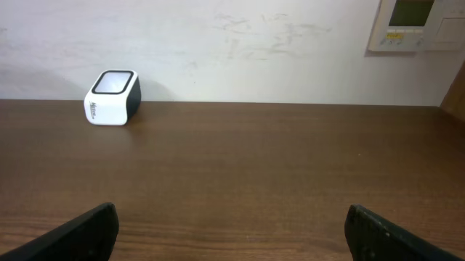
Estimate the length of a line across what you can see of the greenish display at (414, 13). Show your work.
Physical size ≈ 8.0 cm
Opposite edges: (393, 13), (429, 13)
Apparent size = 429 − 393 = 36 px
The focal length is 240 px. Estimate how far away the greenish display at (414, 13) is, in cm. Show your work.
Depth = focal length × physical size / apparent size = 240 × 8.0 / 36 = 53.3 cm
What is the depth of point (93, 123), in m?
0.505
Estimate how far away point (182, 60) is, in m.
0.584
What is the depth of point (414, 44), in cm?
56.3
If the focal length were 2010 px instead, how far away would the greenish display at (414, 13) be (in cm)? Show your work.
Depth = focal length × physical size / apparent size = 2010 × 8.0 / 36 = 446.7 cm
